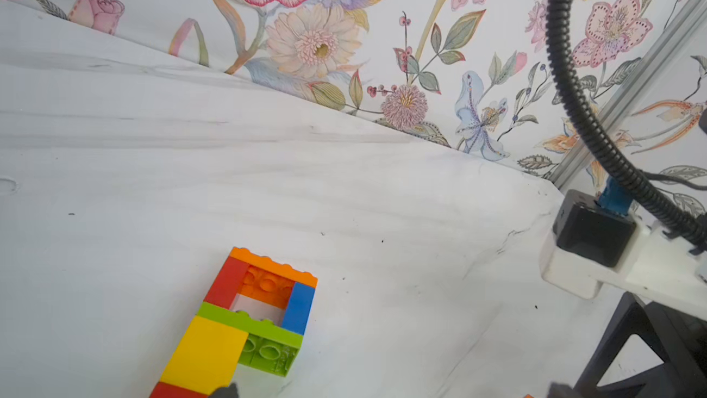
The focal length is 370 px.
Determine the physical width of the yellow brick seen at (205, 359). (Unit: cm)
3.1 cm
At what distance from the camera does the yellow brick seen at (205, 359) appear, in cm?
19.2 cm
